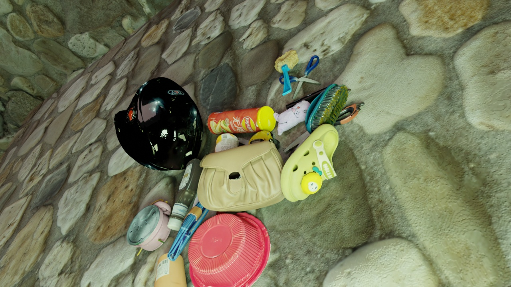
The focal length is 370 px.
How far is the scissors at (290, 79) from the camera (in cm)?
105.5
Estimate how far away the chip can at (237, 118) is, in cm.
104.0
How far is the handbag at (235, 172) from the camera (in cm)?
81.5
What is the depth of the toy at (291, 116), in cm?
94.1
